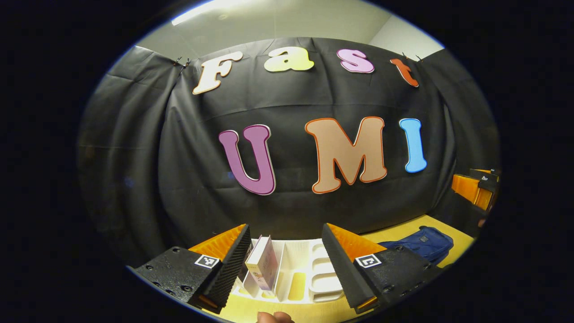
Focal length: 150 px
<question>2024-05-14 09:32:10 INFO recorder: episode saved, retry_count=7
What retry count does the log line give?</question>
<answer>7 retries</answer>
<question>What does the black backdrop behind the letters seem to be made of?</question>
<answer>Fabric</answer>
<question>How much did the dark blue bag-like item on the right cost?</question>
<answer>Can't tell from the photo</answer>
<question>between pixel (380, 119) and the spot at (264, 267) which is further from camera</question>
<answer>pixel (380, 119)</answer>
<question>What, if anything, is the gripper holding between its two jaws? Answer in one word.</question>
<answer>Nothing</answer>
